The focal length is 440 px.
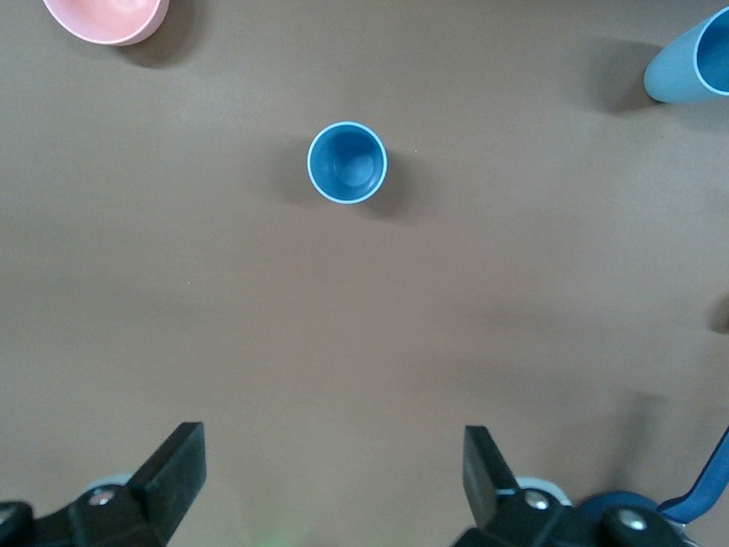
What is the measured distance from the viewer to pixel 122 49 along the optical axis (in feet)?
1.706

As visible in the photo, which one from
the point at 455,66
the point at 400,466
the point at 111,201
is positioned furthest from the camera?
the point at 400,466

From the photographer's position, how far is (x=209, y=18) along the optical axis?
20.04 inches

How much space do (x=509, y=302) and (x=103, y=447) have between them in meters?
0.615

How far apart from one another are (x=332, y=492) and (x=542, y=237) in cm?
46.2

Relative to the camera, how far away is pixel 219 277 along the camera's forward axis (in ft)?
1.888

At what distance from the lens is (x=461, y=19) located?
0.498m

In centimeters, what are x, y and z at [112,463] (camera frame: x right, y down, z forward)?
(-37.7, 27.8, 64.5)

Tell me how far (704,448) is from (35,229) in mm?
943

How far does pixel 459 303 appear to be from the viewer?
56.9 cm

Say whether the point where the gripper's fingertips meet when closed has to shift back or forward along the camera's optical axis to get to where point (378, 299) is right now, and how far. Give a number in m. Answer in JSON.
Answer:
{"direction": "forward", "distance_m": 0.408}

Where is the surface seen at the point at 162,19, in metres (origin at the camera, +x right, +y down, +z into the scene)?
(-0.230, -0.287, 0.490)

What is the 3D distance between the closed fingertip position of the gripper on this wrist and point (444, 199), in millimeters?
421

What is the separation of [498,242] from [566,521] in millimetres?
475

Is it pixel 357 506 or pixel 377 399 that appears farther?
pixel 357 506

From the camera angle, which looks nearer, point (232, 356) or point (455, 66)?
point (455, 66)

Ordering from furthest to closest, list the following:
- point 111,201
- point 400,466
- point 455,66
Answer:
1. point 400,466
2. point 111,201
3. point 455,66

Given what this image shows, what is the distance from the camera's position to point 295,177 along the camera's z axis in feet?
1.784

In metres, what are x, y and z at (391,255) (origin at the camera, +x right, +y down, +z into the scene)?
(0.030, -0.025, 0.560)

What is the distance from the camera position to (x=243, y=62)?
0.518 metres

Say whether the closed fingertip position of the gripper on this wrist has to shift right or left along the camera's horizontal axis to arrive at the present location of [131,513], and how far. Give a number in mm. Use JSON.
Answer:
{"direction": "left", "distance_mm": 44}

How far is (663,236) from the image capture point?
21.21 inches

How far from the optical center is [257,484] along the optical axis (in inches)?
25.26

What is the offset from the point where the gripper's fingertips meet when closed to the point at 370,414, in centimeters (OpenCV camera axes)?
(1.5, 13.2, 44.4)

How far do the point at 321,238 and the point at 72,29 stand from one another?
34.9 centimetres

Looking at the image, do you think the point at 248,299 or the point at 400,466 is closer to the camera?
the point at 248,299

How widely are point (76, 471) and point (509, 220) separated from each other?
71.5cm
